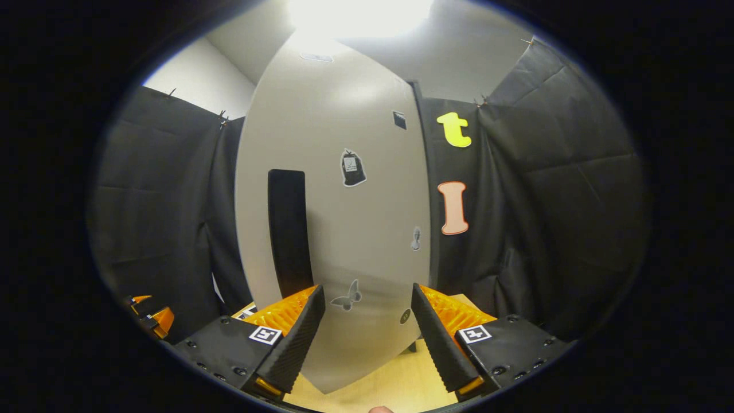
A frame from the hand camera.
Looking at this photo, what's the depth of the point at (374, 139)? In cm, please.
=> approx. 25 centimeters
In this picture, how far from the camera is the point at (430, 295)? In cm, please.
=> approx. 12 centimeters
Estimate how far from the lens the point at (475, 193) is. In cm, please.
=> approx. 94 centimeters
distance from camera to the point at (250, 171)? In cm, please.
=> approx. 12 centimeters
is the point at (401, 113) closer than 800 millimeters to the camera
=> yes
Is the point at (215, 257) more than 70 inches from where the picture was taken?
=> no
